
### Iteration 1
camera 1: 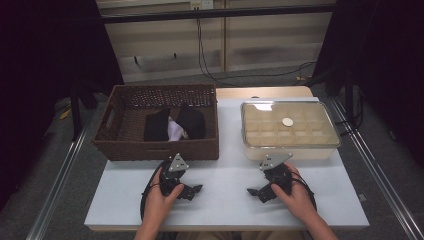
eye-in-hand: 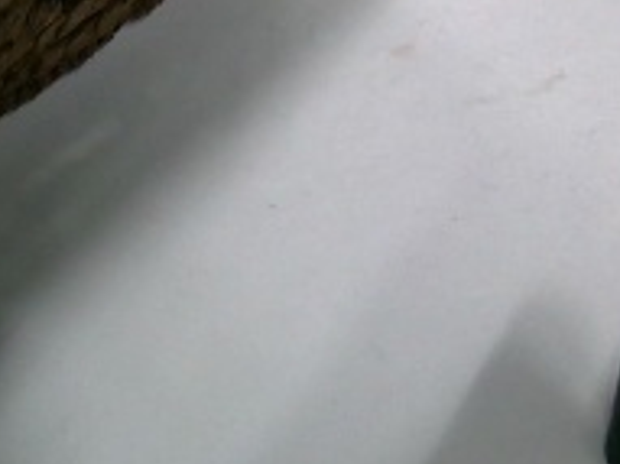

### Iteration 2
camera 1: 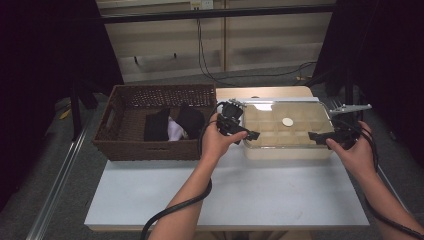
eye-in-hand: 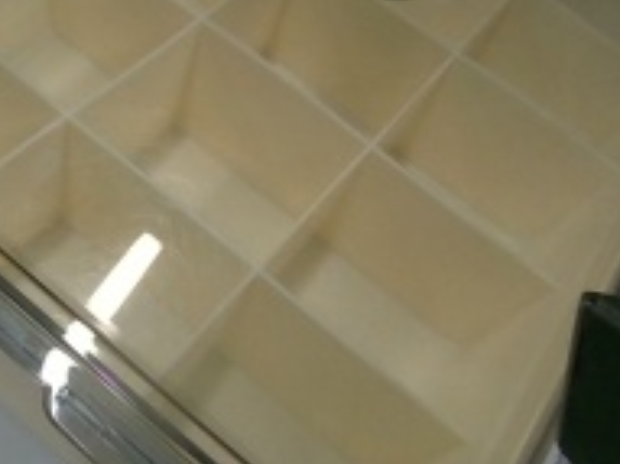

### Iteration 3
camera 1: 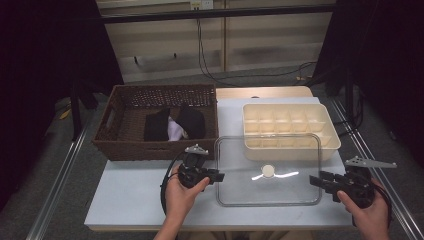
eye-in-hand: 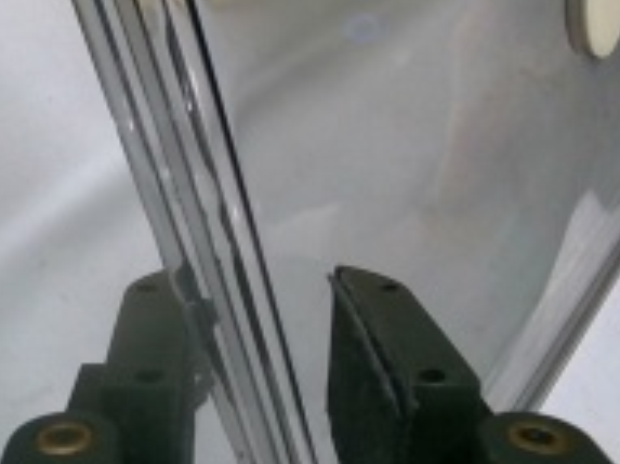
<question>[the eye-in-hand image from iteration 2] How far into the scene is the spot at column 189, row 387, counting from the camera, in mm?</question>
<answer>196 mm</answer>
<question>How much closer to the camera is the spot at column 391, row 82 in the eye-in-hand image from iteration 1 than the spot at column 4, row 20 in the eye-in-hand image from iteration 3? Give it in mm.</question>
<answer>50 mm</answer>
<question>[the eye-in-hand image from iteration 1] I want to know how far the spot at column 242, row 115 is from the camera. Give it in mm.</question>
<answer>121 mm</answer>
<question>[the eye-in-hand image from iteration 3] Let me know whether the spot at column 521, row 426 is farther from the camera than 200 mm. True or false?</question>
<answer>false</answer>
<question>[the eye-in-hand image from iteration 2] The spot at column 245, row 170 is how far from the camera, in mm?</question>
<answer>240 mm</answer>
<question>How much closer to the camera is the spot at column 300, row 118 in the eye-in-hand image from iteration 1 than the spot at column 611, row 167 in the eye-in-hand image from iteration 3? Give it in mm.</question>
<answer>139 mm</answer>
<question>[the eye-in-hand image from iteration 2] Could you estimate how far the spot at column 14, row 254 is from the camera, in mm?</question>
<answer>117 mm</answer>
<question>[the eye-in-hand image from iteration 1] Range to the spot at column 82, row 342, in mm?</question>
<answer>97 mm</answer>
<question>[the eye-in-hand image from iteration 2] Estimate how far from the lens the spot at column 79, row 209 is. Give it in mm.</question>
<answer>200 mm</answer>
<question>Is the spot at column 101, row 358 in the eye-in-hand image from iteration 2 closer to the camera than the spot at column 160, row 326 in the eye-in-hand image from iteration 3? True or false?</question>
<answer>false</answer>
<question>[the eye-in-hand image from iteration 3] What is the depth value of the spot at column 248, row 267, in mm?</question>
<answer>84 mm</answer>
